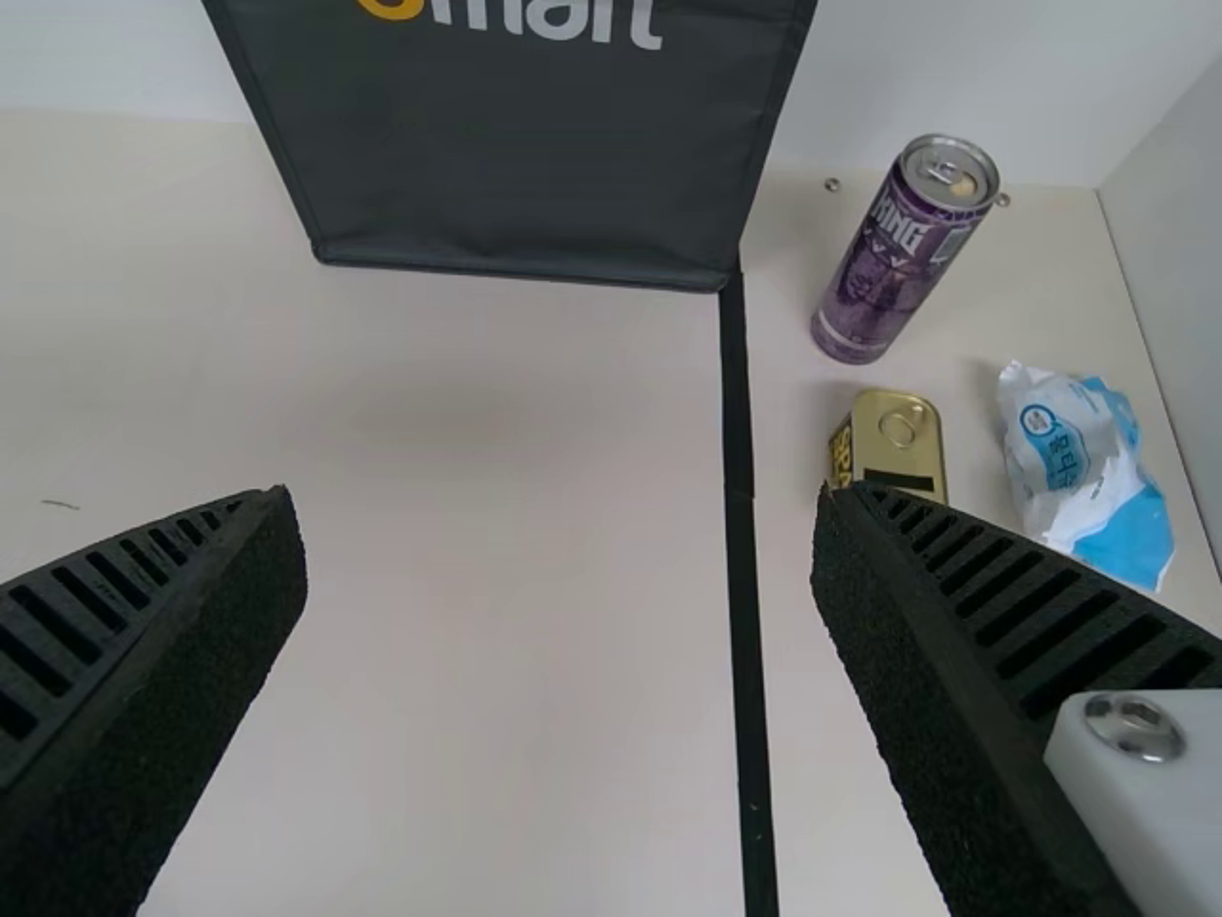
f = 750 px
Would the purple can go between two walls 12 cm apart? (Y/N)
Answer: Y
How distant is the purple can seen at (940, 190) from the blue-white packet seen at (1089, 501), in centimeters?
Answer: about 19.5 cm
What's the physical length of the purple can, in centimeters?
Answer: about 15.6 cm
